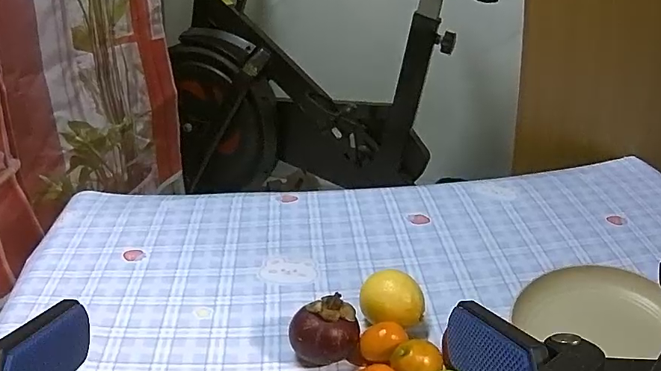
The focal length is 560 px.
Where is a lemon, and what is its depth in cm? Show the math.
Position in the image: (390, 294)
Edges: (359, 294), (423, 300)
Apparent size = √((423 − 359)² + (300 − 294)²) = 64 px
Physical size ≈ 6.0 cm
Distance from the camera = focal length × physical size ÷ apparent size = 560 × 6.0 ÷ 64 = 52.5 cm
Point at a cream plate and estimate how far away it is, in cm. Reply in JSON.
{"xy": [619, 310], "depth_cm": 47.3}
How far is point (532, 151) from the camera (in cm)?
88.3
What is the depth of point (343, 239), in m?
0.663
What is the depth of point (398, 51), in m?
1.552
